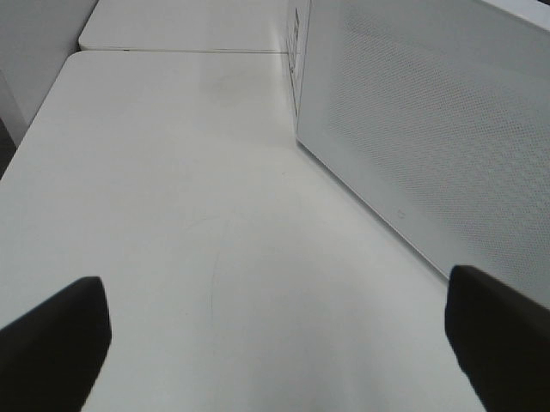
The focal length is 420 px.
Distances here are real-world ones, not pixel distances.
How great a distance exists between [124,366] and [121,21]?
0.609 m

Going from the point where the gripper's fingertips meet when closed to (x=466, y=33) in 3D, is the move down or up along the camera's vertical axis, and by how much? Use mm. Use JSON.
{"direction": "up", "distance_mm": 138}

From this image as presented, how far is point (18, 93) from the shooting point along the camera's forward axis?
0.527 m

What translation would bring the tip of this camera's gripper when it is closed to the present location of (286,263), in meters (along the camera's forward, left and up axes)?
(0.295, -0.013, -0.043)

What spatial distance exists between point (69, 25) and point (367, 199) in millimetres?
542

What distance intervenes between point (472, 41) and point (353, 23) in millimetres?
119

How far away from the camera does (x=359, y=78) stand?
39.9 cm

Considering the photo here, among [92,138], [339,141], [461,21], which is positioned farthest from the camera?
[92,138]

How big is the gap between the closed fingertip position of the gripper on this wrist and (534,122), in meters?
0.243

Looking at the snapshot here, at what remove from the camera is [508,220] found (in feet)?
1.059

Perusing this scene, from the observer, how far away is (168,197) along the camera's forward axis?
0.470 m

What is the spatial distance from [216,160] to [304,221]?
13.8 centimetres

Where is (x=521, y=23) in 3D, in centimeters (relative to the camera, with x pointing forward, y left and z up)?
(26.0, -15.1, 10.0)

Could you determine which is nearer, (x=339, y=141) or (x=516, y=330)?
(x=516, y=330)

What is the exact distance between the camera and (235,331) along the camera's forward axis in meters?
0.366

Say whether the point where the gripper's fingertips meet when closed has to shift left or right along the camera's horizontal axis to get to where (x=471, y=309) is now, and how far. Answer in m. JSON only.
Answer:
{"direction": "right", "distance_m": 0.050}

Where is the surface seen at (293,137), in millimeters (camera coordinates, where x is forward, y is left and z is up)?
(548, -26, 64)

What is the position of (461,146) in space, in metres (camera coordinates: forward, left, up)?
(0.334, -0.147, 0.032)

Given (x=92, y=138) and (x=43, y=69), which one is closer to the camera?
(x=92, y=138)

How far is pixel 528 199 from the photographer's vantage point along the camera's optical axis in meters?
0.303

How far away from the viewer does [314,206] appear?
46.8cm

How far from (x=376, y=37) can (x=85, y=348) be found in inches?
13.19

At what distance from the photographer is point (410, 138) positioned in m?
0.375

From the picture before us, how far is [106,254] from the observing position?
41.6 cm

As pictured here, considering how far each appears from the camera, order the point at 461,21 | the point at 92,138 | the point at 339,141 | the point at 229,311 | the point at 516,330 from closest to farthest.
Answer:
the point at 516,330 → the point at 461,21 → the point at 229,311 → the point at 339,141 → the point at 92,138

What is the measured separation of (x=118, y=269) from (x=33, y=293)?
0.073m
